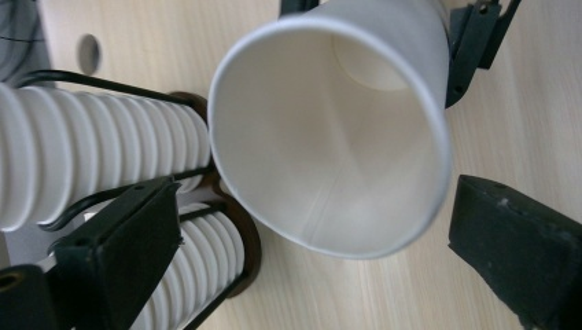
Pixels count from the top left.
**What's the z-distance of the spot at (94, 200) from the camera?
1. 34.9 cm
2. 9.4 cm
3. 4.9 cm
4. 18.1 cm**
4. 18.1 cm

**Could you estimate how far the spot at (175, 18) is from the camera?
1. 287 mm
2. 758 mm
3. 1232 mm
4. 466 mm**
1. 287 mm

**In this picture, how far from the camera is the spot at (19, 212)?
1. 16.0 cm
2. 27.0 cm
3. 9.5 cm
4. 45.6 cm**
1. 16.0 cm

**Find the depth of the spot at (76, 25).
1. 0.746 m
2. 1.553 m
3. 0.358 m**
3. 0.358 m

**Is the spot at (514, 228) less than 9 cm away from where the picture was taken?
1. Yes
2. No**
1. Yes

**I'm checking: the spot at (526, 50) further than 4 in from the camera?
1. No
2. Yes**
2. Yes

